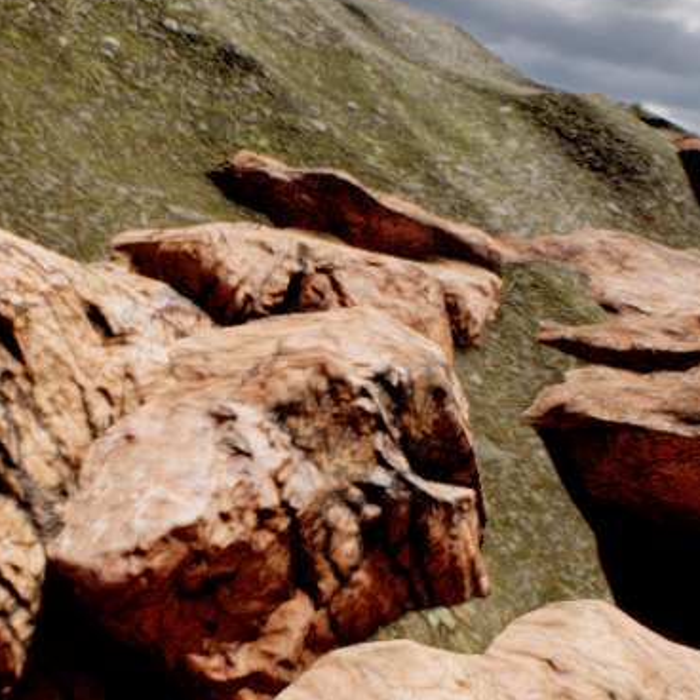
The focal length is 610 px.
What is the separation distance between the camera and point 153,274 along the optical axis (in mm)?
25333

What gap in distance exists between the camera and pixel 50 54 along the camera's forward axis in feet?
120

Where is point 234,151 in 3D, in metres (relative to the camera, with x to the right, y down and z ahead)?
(-7.35, -12.06, 38.87)

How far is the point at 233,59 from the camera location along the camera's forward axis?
45109 millimetres

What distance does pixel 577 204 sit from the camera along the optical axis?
180 feet

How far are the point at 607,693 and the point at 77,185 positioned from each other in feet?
95.3

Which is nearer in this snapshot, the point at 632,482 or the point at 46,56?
the point at 632,482

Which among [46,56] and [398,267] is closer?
[398,267]

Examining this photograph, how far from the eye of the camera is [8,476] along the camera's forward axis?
571 inches

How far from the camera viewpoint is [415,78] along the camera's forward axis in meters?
62.2

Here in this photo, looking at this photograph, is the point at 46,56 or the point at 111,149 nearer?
the point at 111,149

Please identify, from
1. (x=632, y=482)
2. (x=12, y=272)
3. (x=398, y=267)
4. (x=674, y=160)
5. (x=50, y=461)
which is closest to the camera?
(x=50, y=461)

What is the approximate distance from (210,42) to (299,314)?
28978 mm

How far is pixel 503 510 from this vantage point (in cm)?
2586

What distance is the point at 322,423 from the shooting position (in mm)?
18226

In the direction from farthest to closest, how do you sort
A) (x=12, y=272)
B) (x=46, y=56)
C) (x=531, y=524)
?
(x=46, y=56), (x=531, y=524), (x=12, y=272)

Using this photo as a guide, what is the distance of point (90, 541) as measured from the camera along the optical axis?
554 inches

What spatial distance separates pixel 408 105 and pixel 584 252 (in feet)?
65.9

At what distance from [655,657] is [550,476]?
8.93 meters

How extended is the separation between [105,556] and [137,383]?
7693mm

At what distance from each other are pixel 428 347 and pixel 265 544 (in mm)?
10641

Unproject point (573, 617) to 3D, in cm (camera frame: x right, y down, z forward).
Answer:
(768, 943, 2165)

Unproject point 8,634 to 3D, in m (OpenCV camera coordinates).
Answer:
(-8.02, 6.69, 12.60)
